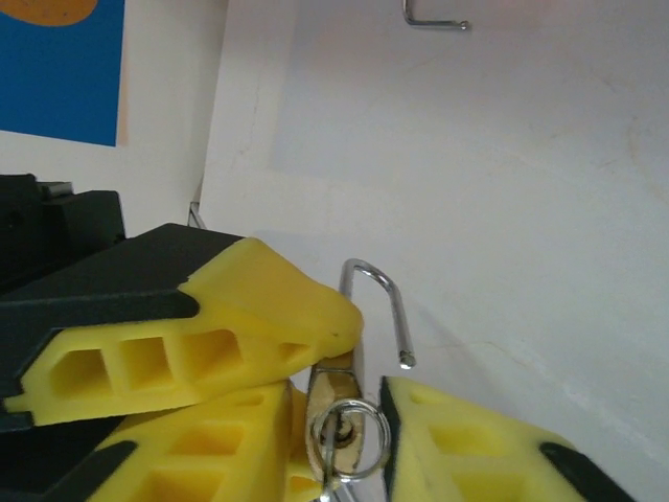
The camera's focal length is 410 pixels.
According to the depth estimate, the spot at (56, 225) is 11.0cm from the camera.
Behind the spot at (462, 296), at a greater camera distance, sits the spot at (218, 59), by 44.6cm.
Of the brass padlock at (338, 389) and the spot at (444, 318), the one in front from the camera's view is the brass padlock at (338, 389).
